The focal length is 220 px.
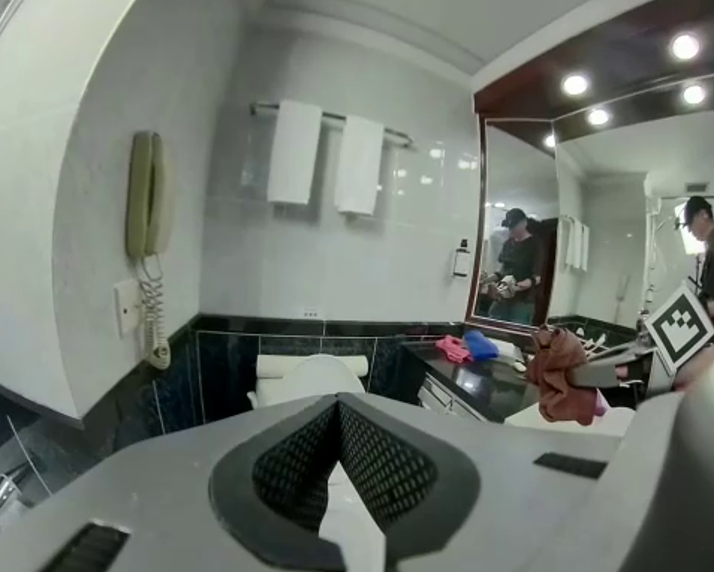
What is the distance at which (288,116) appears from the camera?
593 millimetres

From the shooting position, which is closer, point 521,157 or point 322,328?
point 322,328

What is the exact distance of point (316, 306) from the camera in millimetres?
808

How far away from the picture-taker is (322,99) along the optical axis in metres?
0.688

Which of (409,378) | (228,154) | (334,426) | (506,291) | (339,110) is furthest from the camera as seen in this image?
(506,291)

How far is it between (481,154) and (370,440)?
4.243 ft

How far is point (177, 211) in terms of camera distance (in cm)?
44.1

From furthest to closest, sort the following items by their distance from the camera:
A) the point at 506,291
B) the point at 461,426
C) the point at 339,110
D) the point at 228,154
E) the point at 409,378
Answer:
the point at 506,291 > the point at 409,378 > the point at 339,110 > the point at 228,154 > the point at 461,426

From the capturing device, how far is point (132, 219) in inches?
9.92

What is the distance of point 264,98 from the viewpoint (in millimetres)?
619

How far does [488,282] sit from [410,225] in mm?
495

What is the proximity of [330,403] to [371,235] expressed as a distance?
781mm

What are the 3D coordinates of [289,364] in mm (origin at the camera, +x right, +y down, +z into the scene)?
(-233, 279, 751)

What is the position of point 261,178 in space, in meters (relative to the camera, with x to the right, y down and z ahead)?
(-0.317, -0.361, 0.671)

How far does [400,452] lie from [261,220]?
29.99 inches

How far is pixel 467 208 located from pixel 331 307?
765 mm

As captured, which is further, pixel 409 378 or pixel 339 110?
pixel 409 378

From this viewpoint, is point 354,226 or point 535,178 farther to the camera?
point 535,178

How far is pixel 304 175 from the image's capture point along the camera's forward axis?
633mm

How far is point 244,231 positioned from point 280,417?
0.729 meters

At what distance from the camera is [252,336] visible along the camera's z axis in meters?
0.744

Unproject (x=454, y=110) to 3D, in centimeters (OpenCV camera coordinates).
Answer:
(48.6, -83.7, 88.5)

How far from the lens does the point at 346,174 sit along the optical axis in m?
0.689
